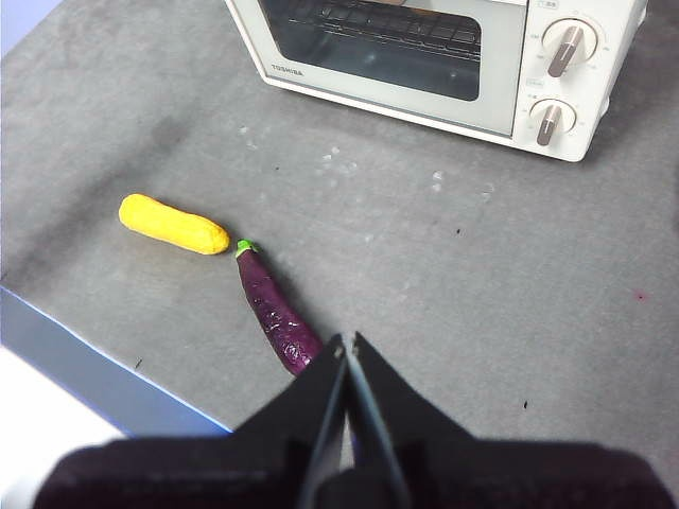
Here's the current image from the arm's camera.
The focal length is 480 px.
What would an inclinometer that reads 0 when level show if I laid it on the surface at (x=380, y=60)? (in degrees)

53

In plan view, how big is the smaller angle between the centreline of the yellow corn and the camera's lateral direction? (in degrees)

27

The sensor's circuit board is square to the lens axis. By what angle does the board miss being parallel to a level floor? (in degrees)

30

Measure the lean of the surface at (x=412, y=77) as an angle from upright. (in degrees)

13

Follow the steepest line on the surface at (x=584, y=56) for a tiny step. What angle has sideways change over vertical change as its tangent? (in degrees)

5

